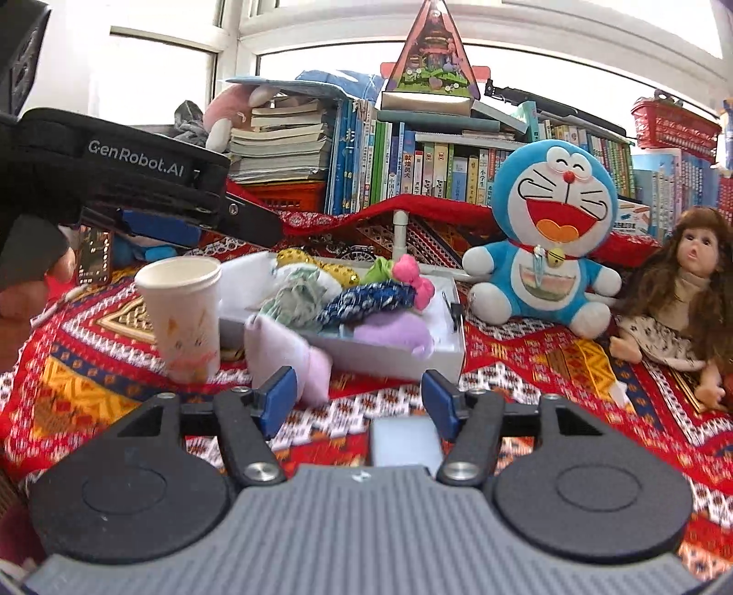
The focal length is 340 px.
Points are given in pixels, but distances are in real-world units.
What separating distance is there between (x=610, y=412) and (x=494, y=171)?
438 millimetres

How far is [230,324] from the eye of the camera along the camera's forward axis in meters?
0.305

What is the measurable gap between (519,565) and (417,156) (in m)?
0.598

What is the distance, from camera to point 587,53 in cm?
49.6

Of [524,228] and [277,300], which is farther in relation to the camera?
[524,228]

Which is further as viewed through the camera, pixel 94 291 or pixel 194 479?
pixel 94 291

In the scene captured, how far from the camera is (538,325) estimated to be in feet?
1.339

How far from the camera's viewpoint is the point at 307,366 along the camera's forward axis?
25.5 centimetres

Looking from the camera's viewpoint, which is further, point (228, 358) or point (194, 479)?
point (228, 358)

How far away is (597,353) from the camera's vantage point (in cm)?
33.3

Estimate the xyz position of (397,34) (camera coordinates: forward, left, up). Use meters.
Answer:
(0.627, -0.081, 0.602)

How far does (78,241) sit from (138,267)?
13.6 centimetres

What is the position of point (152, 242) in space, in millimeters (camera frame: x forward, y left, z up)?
(537, 385, 90)

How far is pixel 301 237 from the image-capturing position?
23.38 inches

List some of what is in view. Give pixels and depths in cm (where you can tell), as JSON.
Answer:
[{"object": "box", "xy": [394, 362], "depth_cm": 28.5}, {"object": "paper cup", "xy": [183, 316], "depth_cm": 24.1}, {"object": "lilac cloth", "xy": [289, 357]}]

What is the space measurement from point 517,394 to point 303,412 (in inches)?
7.18

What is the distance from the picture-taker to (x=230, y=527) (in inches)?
1.57

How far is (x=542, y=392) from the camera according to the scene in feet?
0.890
